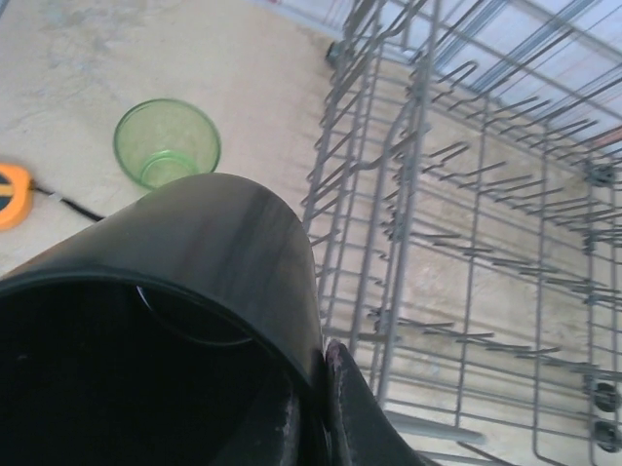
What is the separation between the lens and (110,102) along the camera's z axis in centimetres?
39.0

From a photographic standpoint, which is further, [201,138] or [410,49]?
[410,49]

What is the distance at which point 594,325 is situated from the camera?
0.54 m

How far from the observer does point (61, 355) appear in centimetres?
11.0

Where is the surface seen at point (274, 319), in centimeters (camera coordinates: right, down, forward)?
(-0.7, 1.7, 7.6)

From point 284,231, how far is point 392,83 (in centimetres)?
46.4

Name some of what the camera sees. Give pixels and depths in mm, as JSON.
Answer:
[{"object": "green cup", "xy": [167, 140], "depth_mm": 399}, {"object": "black mug", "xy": [194, 252], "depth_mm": 79}]

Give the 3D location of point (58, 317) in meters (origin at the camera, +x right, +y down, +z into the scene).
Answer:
(-0.074, 0.025, 0.109)

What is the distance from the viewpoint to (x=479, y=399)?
18.11 inches

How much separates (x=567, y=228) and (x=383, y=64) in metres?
0.37

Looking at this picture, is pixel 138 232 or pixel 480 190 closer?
pixel 138 232

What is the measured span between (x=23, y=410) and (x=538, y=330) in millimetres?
562

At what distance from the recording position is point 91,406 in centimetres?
11.2

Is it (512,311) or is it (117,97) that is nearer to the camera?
(117,97)

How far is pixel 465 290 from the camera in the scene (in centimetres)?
48.9

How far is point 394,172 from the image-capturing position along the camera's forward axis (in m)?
0.49

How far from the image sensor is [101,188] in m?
0.37

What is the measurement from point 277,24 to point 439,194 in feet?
1.00
